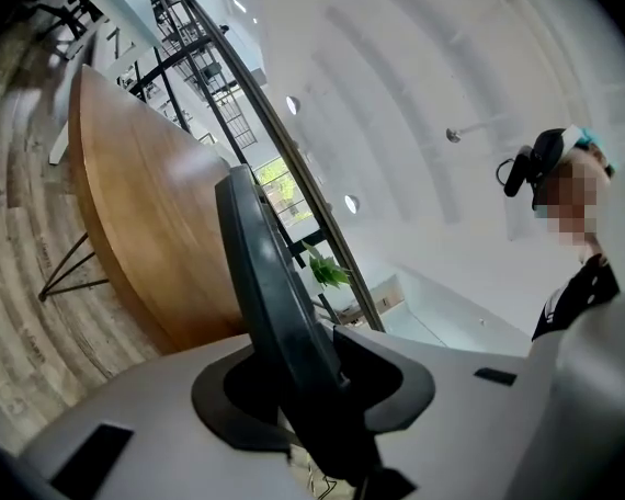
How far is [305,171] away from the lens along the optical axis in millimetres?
647

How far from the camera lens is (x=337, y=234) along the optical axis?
28.24 inches

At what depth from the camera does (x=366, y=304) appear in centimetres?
79.5

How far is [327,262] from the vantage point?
51.9 cm

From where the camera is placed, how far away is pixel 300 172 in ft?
2.125

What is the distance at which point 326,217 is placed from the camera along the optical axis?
697 mm
